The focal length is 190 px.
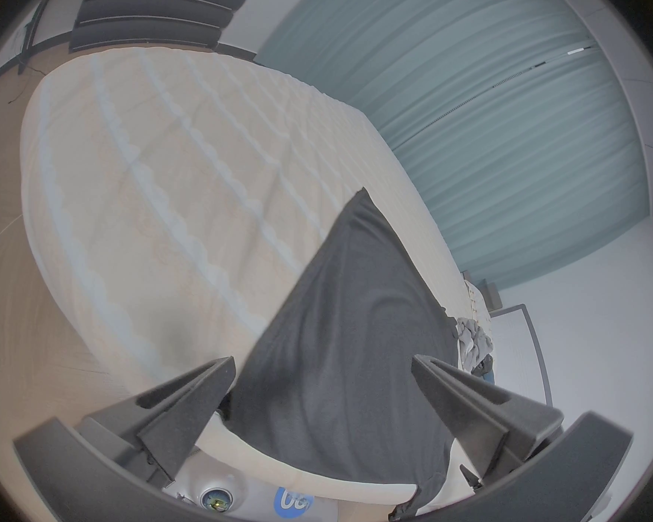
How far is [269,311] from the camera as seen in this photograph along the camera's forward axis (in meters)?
0.17

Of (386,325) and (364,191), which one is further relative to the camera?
(364,191)

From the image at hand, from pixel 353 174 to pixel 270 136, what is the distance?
0.729 ft

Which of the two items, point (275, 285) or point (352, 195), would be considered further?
point (352, 195)

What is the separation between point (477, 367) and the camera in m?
0.66

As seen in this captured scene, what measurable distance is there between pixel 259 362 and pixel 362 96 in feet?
5.81

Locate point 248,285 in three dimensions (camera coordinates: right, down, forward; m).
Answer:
(-0.068, 0.021, 0.160)

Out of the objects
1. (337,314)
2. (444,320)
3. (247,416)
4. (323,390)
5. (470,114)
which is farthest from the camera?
(470,114)

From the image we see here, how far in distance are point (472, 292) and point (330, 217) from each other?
1571mm

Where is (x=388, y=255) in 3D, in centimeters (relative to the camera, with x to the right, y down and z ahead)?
(12.6, -1.1, 38.5)

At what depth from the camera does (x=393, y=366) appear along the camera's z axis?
26.0 centimetres

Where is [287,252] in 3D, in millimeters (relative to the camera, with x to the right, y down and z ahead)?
(-42, -9, 205)

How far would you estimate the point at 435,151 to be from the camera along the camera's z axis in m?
1.22

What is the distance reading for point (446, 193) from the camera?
1.36m

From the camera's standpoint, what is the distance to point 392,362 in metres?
0.26

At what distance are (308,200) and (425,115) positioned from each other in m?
1.50

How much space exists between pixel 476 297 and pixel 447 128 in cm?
128.5

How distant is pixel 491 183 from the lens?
3.775ft

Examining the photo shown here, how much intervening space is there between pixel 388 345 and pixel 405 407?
10.9 centimetres

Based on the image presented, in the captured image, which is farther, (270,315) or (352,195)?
(352,195)

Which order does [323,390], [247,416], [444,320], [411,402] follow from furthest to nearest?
1. [444,320]
2. [411,402]
3. [323,390]
4. [247,416]

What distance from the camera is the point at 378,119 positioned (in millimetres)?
1270

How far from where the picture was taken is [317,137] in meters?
0.38
